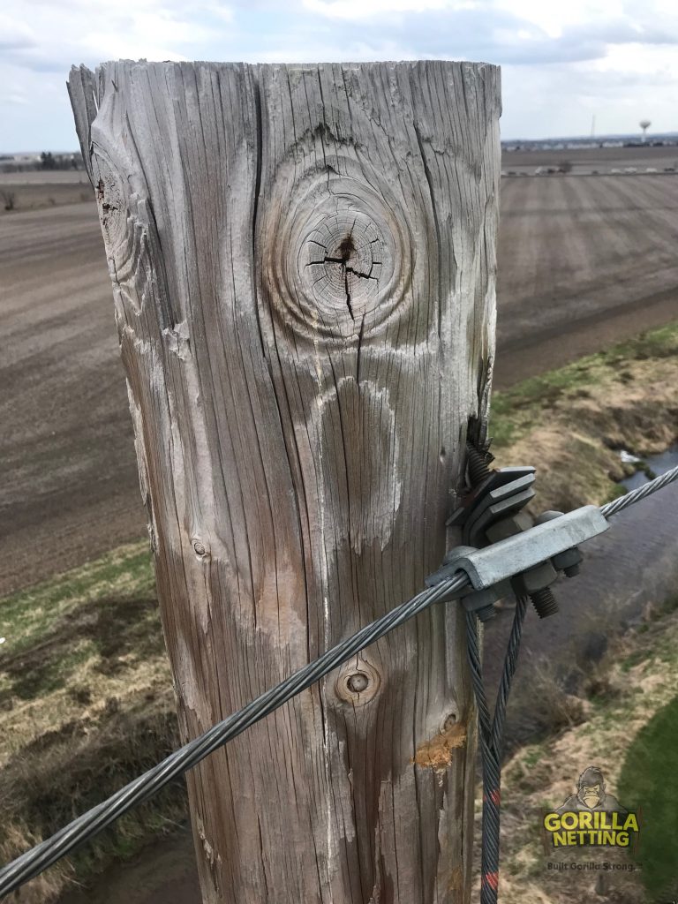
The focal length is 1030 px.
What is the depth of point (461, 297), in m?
0.661
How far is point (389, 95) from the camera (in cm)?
62.0
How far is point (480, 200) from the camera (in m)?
0.660
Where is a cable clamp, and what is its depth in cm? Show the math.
Position in the image: (522, 558)
Endpoints: (427, 585), (606, 522)
Apparent size = √((606 - 427)² + (585 - 522)²) = 190 px
True size ≈ 12.5 cm
Depth = focal length · true size / apparent size = 1030 · 12.5 / 190 = 67.8 cm
